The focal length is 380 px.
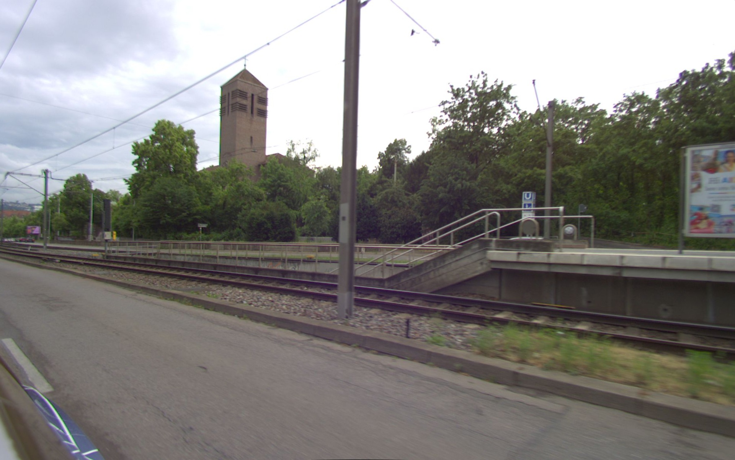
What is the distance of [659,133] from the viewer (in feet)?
110

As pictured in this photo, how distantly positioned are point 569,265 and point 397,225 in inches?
1144

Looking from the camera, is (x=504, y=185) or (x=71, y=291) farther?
(x=504, y=185)

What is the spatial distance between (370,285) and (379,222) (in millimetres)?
26318

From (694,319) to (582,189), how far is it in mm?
39872

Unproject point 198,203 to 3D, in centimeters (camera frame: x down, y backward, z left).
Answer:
(-327, -5154, 2205)

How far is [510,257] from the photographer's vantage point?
26.4ft

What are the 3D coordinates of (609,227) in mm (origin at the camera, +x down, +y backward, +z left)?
(-84, -34658, -22454)

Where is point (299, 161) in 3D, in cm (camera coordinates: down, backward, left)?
(-966, -5656, 930)

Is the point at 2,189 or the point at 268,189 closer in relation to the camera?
the point at 2,189

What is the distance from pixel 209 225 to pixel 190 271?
43.3 meters

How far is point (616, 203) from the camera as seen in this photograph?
3471 centimetres

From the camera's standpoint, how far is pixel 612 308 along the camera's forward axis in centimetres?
742

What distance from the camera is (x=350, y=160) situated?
6684 millimetres

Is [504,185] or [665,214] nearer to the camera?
[504,185]

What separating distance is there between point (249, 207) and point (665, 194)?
44499mm

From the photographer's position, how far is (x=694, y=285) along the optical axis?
667cm

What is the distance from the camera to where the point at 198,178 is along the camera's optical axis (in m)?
55.4

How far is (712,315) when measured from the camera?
6.49 metres

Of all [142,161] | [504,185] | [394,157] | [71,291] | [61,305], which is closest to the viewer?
[61,305]

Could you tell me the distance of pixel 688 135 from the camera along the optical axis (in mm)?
28731

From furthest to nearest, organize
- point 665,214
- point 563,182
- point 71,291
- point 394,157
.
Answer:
point 394,157
point 665,214
point 563,182
point 71,291

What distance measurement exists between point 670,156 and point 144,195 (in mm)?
57018
